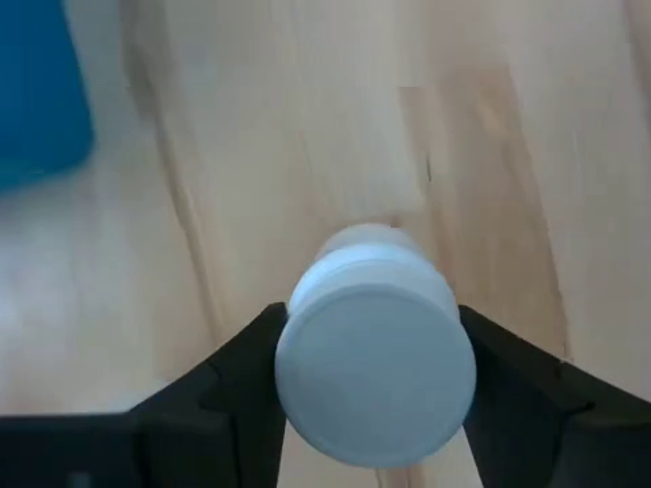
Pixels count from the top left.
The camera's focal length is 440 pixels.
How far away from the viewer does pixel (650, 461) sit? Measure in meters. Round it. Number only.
0.05

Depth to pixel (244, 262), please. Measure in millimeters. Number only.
188

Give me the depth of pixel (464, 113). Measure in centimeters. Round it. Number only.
17

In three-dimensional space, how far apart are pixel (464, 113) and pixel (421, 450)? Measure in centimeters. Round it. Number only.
14

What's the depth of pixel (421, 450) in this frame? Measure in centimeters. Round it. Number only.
8

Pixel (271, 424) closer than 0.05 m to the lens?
nope

